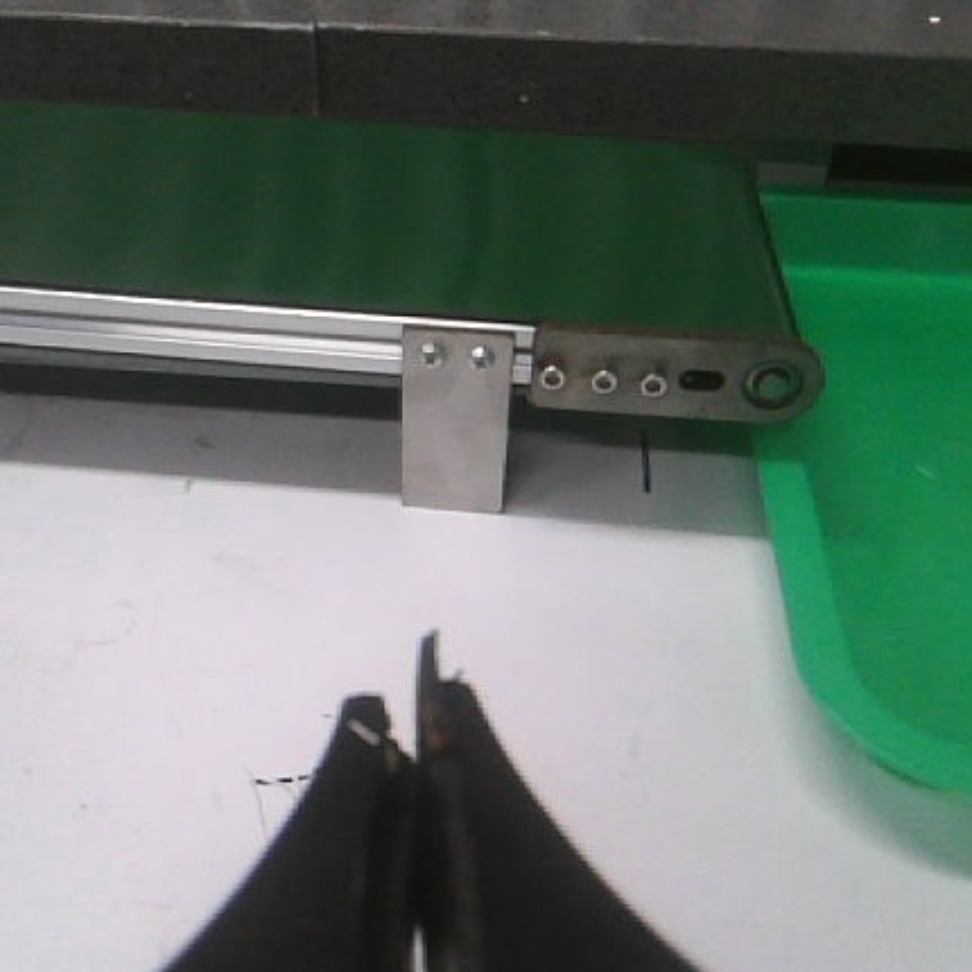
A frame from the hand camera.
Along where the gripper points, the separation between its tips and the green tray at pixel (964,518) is 237mm.
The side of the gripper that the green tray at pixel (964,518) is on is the right.
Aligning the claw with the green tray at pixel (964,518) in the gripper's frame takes 180mm right and 70mm down.
